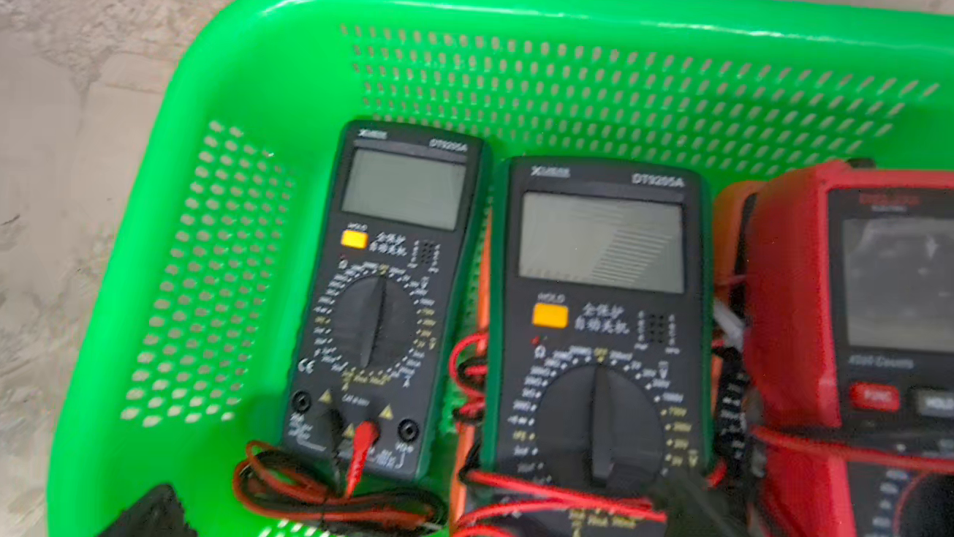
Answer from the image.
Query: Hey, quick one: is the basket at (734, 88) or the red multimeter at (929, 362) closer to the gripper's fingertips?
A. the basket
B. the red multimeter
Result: B.
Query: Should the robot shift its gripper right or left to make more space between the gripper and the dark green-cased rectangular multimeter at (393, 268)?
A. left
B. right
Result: B.
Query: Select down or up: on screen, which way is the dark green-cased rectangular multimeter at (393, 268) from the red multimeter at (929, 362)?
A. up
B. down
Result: A.
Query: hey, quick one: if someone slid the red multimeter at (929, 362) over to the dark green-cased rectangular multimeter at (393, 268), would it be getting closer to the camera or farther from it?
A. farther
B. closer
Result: A.
